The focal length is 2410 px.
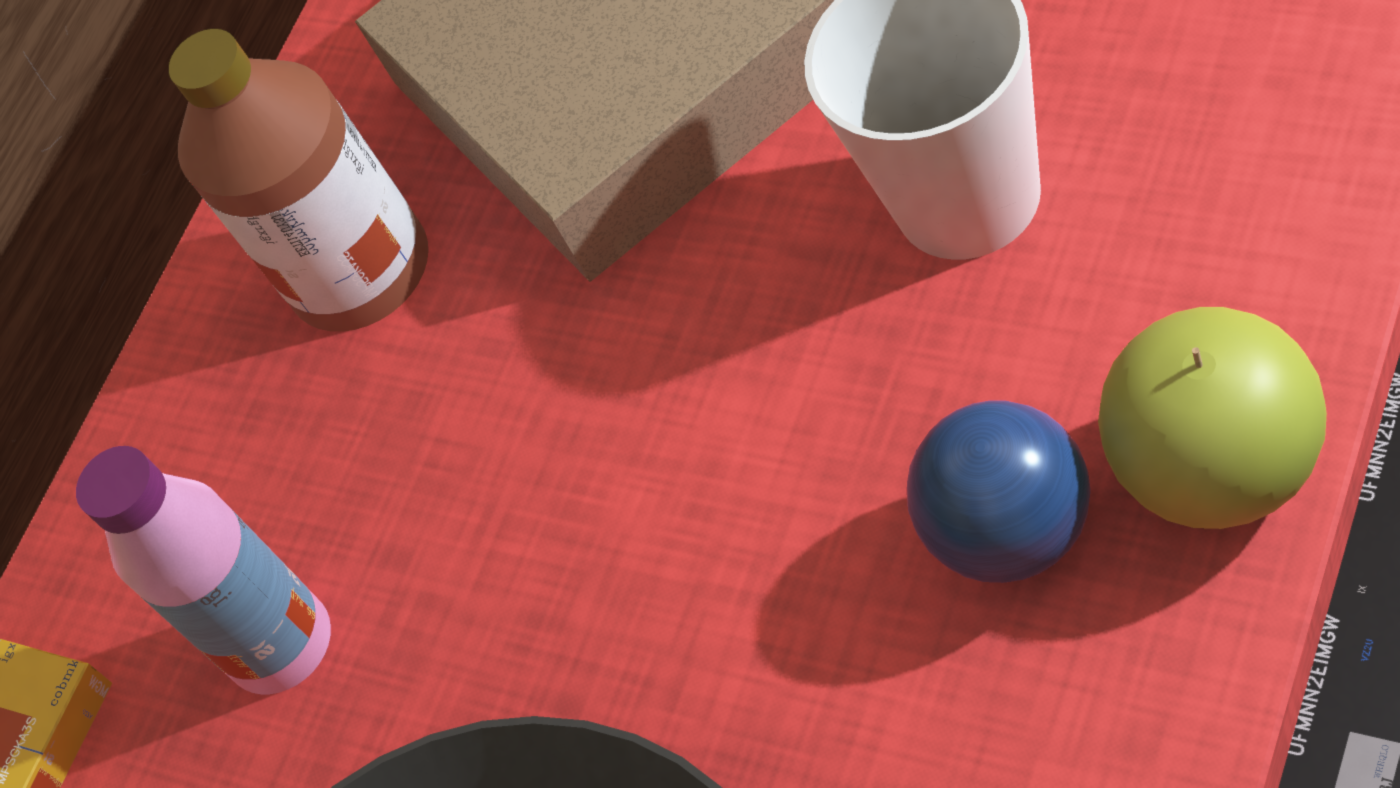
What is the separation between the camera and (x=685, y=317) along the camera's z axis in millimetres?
1023

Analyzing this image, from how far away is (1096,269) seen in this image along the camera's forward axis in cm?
97.5

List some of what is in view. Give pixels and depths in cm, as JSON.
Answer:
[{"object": "ball", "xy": [998, 491], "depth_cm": 86.3}, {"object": "cup", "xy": [927, 86], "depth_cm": 99.8}]

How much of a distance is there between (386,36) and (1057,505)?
404mm

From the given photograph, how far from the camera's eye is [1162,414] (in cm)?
85.1

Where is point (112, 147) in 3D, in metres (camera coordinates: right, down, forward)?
(-0.347, -0.146, 1.425)

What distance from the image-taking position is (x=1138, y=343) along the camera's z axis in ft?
2.868

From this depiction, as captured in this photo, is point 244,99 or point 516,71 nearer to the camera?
point 244,99

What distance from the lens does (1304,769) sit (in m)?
1.634

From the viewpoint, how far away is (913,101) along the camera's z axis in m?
1.002

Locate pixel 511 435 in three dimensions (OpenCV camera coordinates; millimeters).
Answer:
(-80, 18, 1018)

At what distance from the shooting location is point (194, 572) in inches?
35.68

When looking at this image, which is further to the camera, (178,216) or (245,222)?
(178,216)

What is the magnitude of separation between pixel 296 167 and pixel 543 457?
0.157m

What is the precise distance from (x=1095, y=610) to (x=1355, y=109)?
0.242m

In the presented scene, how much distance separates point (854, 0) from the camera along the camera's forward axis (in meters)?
0.954

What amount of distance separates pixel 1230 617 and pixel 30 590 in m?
0.515
